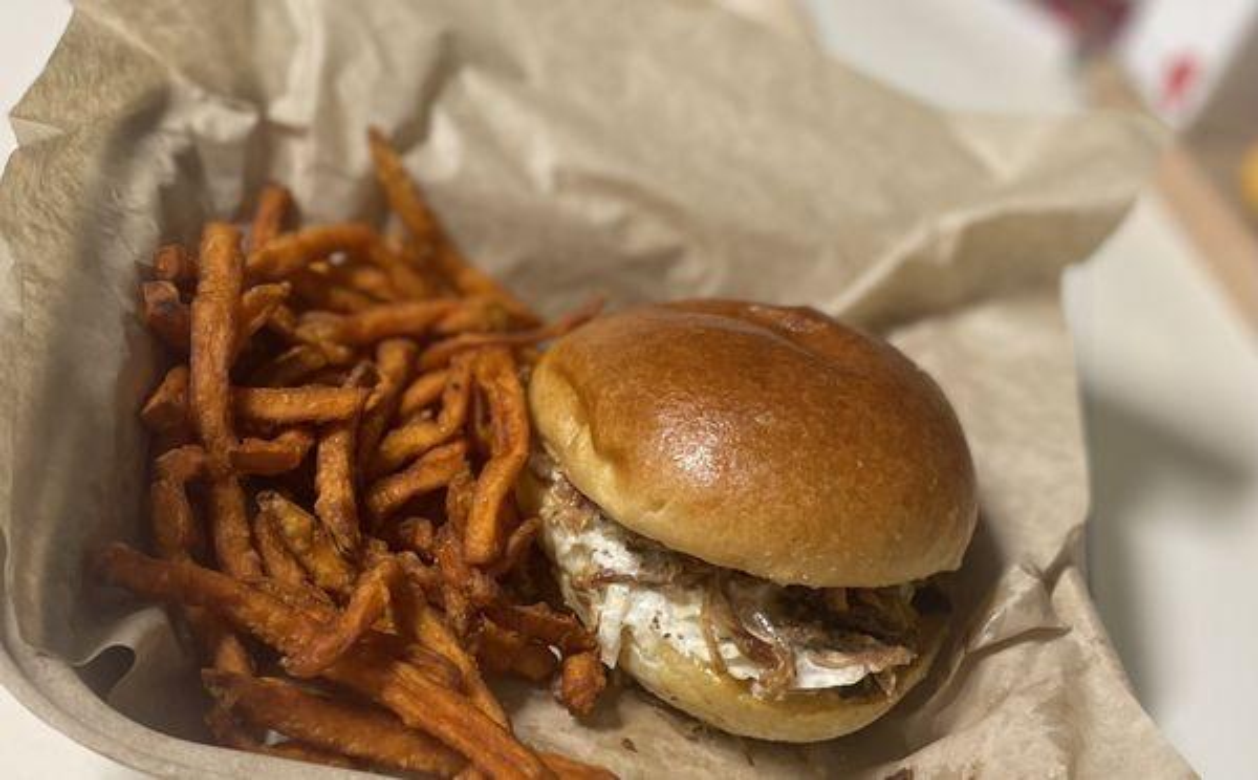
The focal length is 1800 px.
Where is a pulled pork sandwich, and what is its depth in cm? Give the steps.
Pixel: (751, 510)
Edge pixels: (571, 334), (923, 674)
Size in the image = sqrt((923 - 571)^2 + (674 - 334)^2) = 489 px
True size: about 11.2 cm
Distance = focal length * true size / size in the image = 1800 * 11.2 / 489 = 41.2 cm
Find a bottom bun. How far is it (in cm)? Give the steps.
Pixel: (762, 711)
Edge pixels: (619, 661), (904, 695)
Size in the image = sqrt((904 - 619)^2 + (695 - 661)^2) = 287 px
True size: about 6.5 cm
Distance = focal length * true size / size in the image = 1800 * 6.5 / 287 = 40.8 cm
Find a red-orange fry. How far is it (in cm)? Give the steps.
Pixel: (214, 342)
Edge pixels: (212, 470), (219, 223)
Size in the image = sqrt((219 - 212)^2 + (470 - 223)^2) = 247 px
True size: about 5.5 cm
Distance = focal length * true size / size in the image = 1800 * 5.5 / 247 = 40.1 cm
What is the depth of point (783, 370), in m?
0.416
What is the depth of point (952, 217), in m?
0.523
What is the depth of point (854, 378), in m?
0.420
